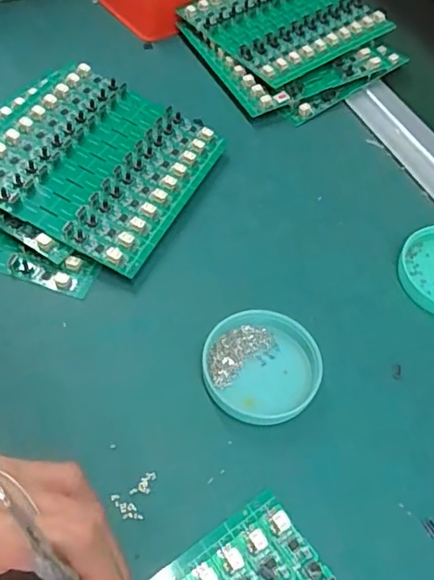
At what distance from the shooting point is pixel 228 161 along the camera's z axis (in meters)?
0.414

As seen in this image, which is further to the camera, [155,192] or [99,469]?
[155,192]

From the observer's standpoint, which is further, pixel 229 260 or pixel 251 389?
pixel 229 260

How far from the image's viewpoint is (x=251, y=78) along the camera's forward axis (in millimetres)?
451

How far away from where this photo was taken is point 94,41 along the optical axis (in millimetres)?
525

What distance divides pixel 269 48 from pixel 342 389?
0.957ft

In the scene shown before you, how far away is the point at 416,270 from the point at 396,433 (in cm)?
11.4

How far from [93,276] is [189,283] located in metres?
0.060

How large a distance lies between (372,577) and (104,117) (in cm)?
32.9

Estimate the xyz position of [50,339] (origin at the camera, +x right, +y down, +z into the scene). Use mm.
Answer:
(-95, 28, 322)

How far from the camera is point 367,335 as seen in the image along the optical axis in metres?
0.339

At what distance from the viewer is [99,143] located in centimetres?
38.7

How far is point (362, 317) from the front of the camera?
1.141 ft

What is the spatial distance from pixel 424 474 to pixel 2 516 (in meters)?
0.207

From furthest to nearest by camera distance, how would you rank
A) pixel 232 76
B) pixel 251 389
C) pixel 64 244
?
pixel 232 76 → pixel 64 244 → pixel 251 389

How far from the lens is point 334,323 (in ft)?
1.128

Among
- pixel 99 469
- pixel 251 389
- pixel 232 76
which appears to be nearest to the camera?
pixel 99 469

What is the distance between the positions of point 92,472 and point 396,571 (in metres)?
0.154

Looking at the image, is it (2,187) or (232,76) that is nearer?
(2,187)

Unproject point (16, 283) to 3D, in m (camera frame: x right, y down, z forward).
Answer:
(-0.123, -0.004, 0.343)

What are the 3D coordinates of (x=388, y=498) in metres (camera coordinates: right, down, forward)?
(0.087, 0.106, 0.286)

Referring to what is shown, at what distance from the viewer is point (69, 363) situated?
0.315 metres

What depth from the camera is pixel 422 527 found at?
0.915 feet
